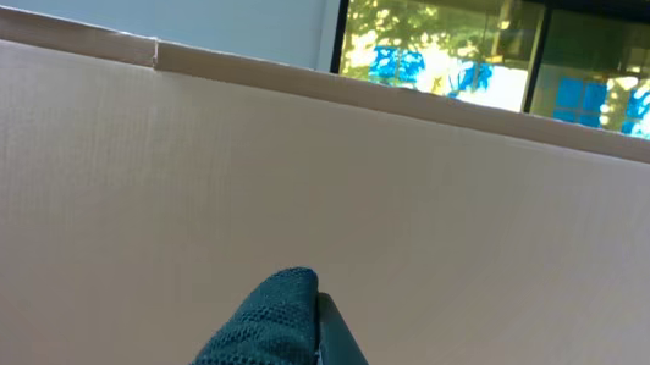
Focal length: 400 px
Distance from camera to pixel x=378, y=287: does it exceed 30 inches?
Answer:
nope
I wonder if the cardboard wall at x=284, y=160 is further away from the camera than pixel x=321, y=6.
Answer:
nope
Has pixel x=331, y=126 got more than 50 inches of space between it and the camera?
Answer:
nope
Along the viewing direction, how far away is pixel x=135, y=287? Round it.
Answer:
19 inches, roughly.
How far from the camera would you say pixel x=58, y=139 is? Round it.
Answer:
Around 17 inches.
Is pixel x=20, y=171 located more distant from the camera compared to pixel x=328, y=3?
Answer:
nope
